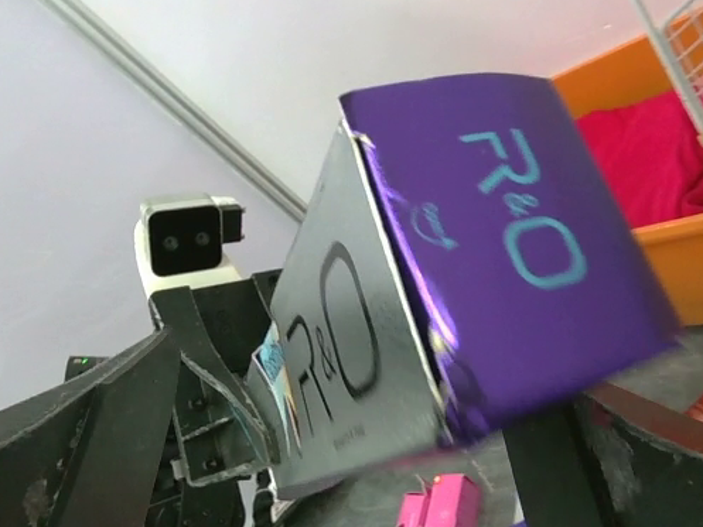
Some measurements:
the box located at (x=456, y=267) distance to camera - 73 mm
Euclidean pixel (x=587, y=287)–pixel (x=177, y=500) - 346 mm
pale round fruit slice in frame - no
